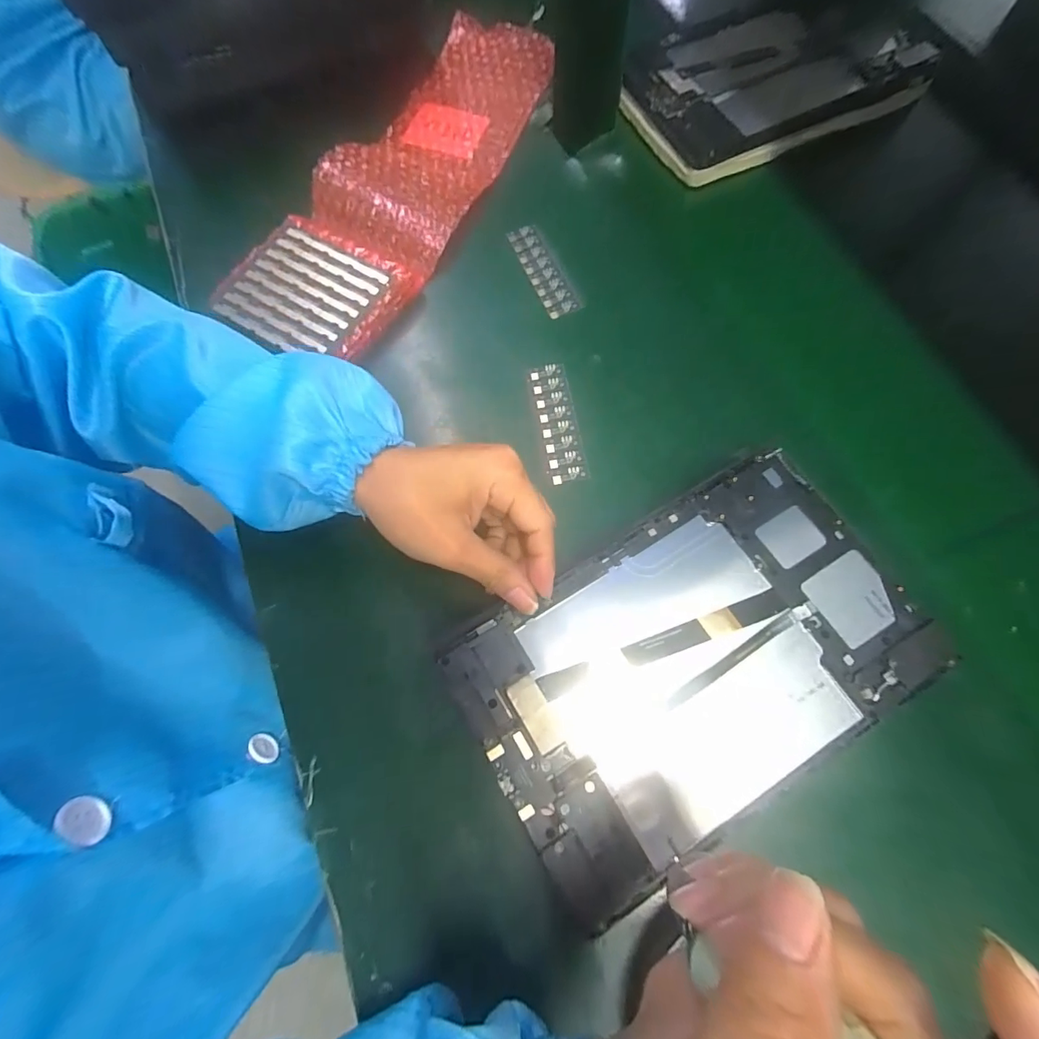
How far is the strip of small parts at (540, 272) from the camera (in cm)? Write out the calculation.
Edges: (520, 226), (569, 314)
Real span ≈ 8.1 cm
Span in the image = √((569 − 520)² + (314 − 226)²) = 101 px
Focal length ≈ 480 px
Distance = focal length × real span ÷ span in the image = 480 × 8.1 ÷ 101 = 38.5 cm
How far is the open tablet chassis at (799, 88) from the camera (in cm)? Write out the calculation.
Edges: (636, 133), (901, 26)
Real span ≈ 25.7 cm
Span in the image = √((901 − 636)² + (133 − 26)²) = 286 px
Distance = focal length × real span ÷ span in the image = 480 × 25.7 ÷ 286 = 43.1 cm
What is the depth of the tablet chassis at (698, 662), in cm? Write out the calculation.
Edges: (508, 802), (854, 535)
Real span ≈ 23.7 cm
Span in the image = √((854 − 508)² + (802 − 535)²) = 437 px
Distance = focal length × real span ÷ span in the image = 480 × 23.7 ÷ 437 = 26.0 cm
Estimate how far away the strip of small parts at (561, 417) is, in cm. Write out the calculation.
Edges: (544, 365), (569, 483)
Real span ≈ 8.5 cm
Span in the image = √((569 − 544)² + (483 − 365)²) = 121 px
Distance = focal length × real span ÷ span in the image = 480 × 8.5 ÷ 121 = 33.7 cm
